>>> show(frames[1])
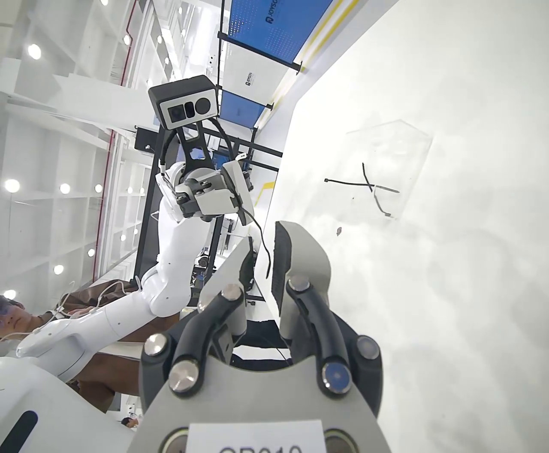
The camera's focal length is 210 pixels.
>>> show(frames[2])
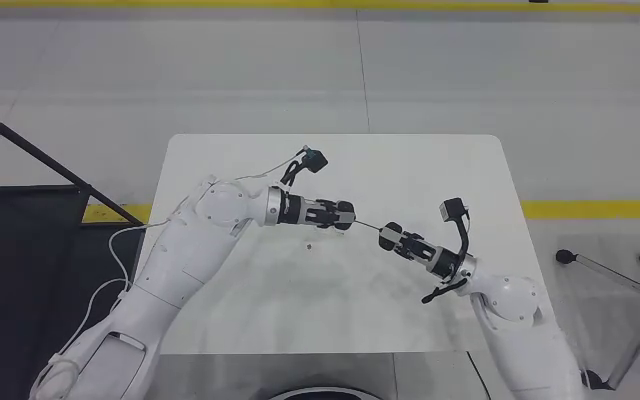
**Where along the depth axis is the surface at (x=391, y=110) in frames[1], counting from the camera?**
Around 25.7cm.

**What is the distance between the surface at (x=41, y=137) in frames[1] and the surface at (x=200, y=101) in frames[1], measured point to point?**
About 391.8cm apart.

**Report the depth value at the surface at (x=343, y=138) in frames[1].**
35.6cm or so.

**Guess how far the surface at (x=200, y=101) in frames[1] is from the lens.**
Depth: 21.7cm.

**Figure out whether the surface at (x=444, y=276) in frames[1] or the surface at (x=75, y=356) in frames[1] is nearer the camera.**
I'd say the surface at (x=444, y=276) in frames[1].

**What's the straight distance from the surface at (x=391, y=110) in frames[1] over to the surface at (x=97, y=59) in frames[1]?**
It's about 476.4cm.

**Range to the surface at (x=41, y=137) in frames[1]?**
255.6cm, roughly.

